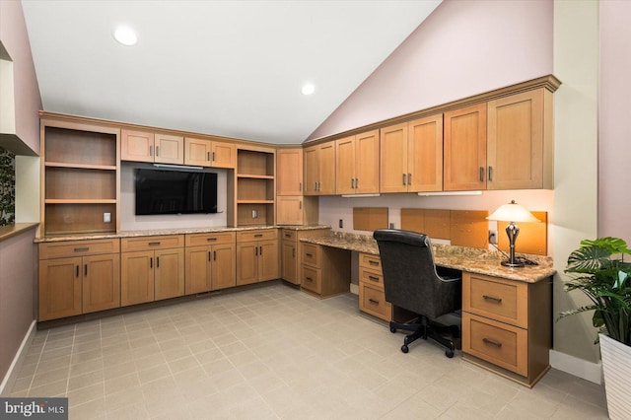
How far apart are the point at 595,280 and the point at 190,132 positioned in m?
4.40

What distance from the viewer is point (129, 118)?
152 inches

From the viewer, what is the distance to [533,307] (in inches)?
88.4

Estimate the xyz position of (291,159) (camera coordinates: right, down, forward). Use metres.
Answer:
(-0.39, -0.83, 4.96)

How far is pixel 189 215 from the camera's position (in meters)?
4.55

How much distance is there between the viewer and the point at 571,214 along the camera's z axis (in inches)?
93.3

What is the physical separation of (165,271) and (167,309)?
1.54 ft

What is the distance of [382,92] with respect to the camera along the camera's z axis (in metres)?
4.00

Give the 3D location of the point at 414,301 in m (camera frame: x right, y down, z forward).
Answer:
(0.88, 0.81, 2.70)

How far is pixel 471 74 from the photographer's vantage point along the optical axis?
3.09m

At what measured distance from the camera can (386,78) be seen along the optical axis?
3.92m

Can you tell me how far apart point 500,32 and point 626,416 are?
305 centimetres

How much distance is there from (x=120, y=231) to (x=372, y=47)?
391 cm

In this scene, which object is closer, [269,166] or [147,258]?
[147,258]

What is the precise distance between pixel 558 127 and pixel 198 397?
3336 millimetres

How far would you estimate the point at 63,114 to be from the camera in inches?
131

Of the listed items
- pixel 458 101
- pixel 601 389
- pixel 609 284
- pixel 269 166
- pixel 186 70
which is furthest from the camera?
pixel 269 166

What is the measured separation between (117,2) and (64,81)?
116 centimetres

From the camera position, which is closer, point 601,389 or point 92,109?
point 601,389

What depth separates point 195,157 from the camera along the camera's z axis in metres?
4.26

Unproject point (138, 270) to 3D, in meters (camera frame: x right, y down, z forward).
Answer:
(-2.12, 0.73, 3.65)

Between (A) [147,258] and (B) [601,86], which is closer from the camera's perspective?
(B) [601,86]

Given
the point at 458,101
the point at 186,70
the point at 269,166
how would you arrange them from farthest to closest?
the point at 269,166 → the point at 186,70 → the point at 458,101
